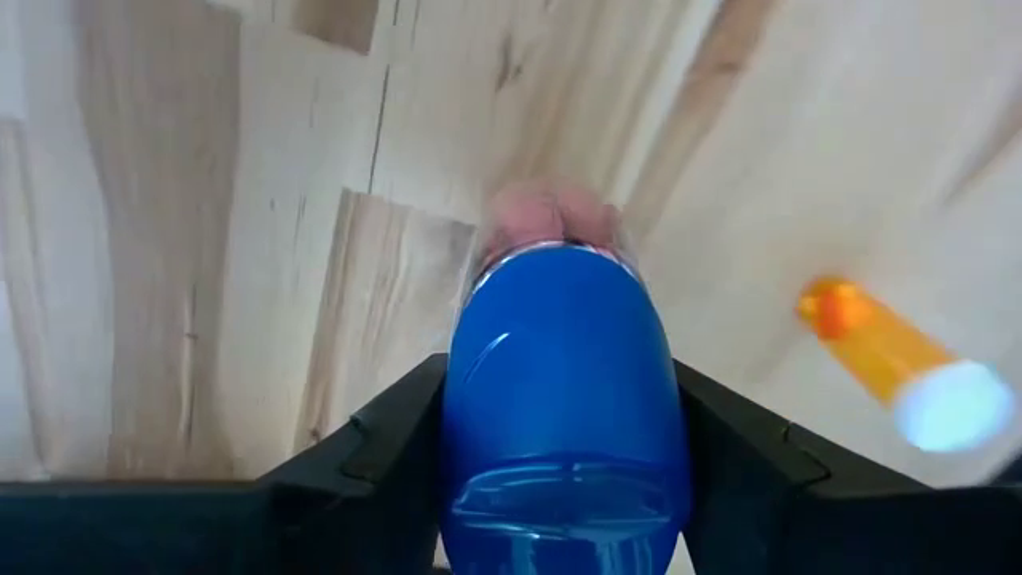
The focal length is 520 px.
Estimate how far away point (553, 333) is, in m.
0.082
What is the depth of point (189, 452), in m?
0.207
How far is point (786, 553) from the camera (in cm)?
6.1
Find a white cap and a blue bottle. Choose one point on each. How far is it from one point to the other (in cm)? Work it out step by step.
White cap: pixel (955, 404), depth ~ 13.8 cm
Blue bottle: pixel (566, 449), depth ~ 7.2 cm
Difference across the image ~ 11.3 cm
Depth difference = 13.8 - 7.2 = 6.6 cm
Straight-line distance = sqrt(difference across the image**2 + depth difference**2) = sqrt(11.3**2 + 6.6**2) = 13.1 cm
